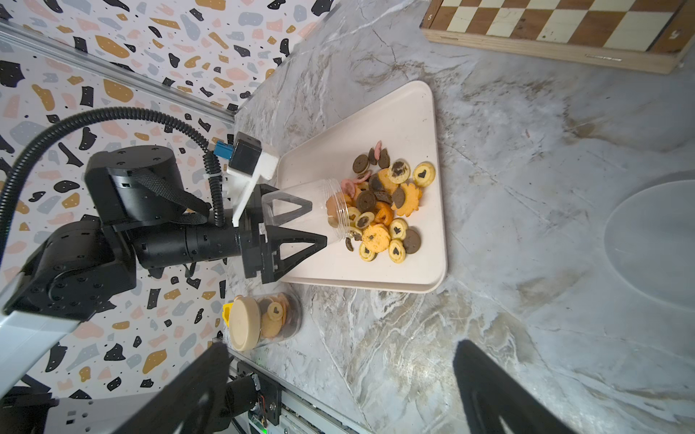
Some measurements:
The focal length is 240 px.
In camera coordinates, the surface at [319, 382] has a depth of 17 in.
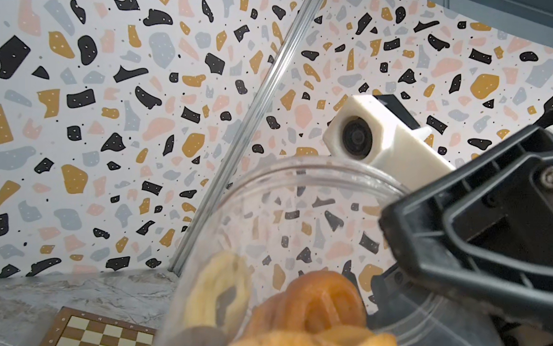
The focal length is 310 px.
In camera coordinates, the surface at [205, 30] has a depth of 29 in.
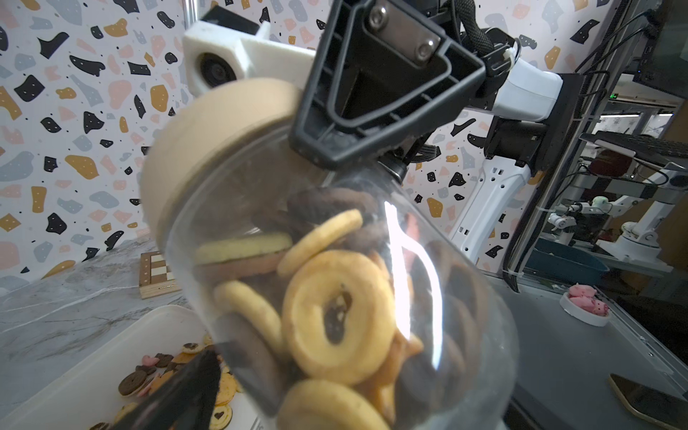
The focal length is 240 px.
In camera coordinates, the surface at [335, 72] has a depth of 3 in.
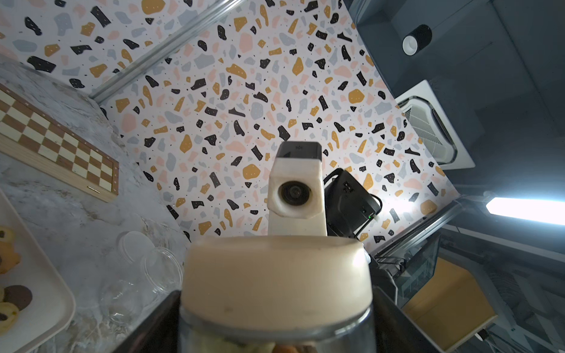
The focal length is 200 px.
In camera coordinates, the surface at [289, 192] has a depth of 5 in.
